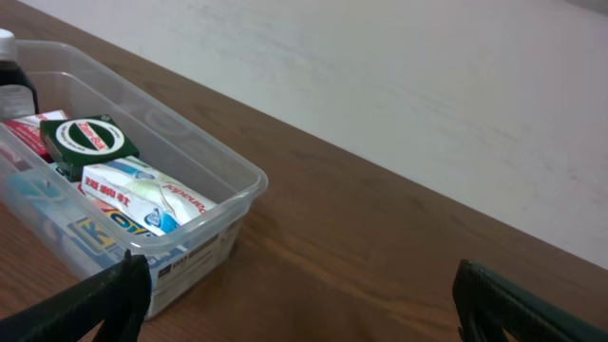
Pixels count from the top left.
Horizontal alignment with the dark green Zam-Buk box seen at (85, 142) requires moving which way, left or right?
Answer: left
how far do I still have to push forward to be even with the dark green Zam-Buk box seen at (85, 142)
I need it in cm.
Answer: 20.4 cm
